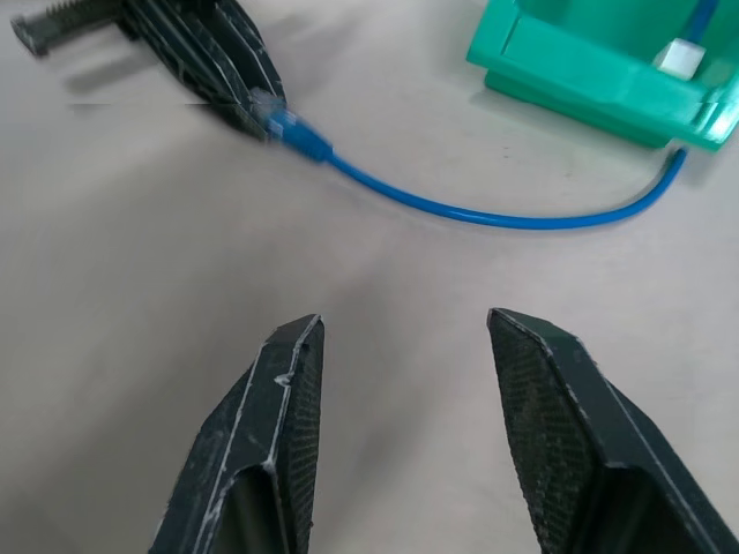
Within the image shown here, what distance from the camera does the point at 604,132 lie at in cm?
22.4

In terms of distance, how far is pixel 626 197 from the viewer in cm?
20.4

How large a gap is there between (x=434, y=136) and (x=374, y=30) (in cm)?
8.5

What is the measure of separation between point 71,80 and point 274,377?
0.663 ft

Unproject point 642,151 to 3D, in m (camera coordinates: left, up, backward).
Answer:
(-0.136, 0.061, -0.220)

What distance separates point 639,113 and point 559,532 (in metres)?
0.199

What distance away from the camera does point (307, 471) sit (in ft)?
0.237

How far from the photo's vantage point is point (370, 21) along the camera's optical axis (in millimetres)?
254

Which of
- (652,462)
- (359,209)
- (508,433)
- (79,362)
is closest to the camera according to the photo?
(652,462)

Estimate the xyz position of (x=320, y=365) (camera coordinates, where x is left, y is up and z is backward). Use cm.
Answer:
(0.9, -1.8, -9.4)

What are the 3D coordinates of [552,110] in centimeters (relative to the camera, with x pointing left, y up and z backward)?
(-9.5, 8.4, -22.9)

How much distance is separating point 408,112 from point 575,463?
0.188m

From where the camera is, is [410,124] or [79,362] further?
[410,124]

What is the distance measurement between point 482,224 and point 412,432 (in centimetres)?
9.9

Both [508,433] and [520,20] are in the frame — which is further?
[520,20]

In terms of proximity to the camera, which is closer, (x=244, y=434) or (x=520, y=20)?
(x=244, y=434)

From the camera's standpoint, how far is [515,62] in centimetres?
20.6

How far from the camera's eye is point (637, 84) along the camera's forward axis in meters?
0.196

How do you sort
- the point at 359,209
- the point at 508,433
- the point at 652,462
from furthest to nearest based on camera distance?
the point at 359,209 > the point at 508,433 > the point at 652,462

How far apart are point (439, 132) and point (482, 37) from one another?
1.78 inches

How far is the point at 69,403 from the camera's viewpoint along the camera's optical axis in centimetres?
13.2

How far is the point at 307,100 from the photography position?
0.213m

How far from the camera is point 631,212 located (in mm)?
197
